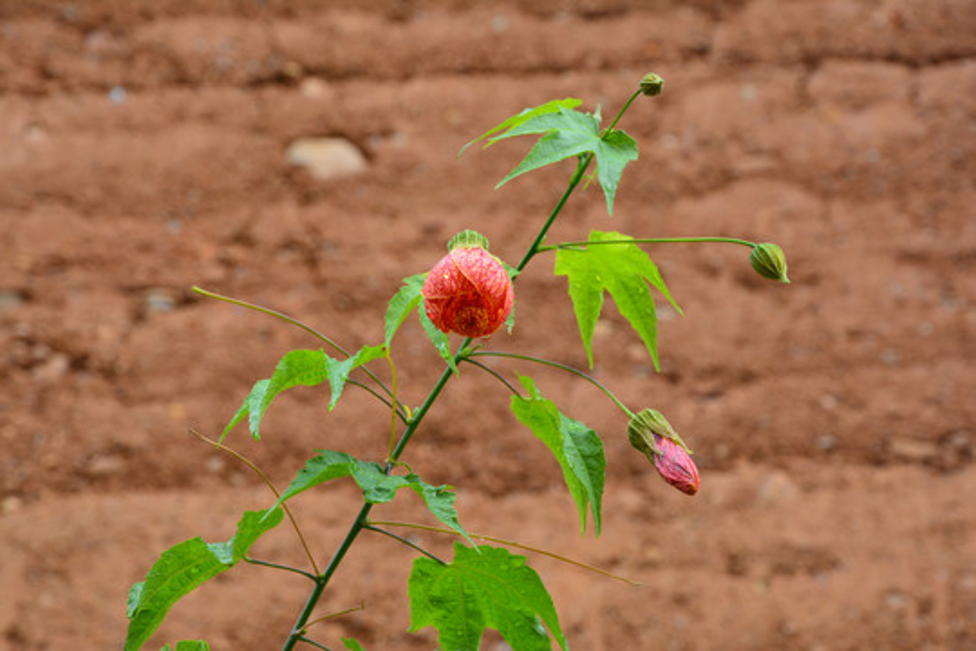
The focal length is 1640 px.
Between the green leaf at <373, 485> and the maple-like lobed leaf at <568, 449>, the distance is 3.3 in.
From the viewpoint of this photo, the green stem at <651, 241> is 25.7 in away.
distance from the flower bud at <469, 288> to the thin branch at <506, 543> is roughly 5.1 in
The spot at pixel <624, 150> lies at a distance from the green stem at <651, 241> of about 1.5 in.
